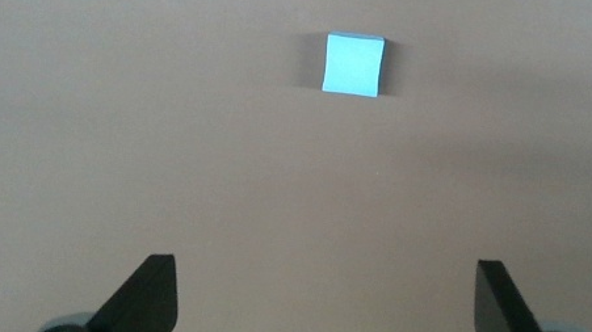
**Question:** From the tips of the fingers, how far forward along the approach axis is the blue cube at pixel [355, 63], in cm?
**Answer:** 38.9 centimeters

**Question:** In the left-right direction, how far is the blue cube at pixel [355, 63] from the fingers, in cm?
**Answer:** 0.6 centimeters to the right

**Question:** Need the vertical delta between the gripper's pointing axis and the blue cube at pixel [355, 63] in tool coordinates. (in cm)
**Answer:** 6.3 centimeters up

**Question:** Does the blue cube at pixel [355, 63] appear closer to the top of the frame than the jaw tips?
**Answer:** yes

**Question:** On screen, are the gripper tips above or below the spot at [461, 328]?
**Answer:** above

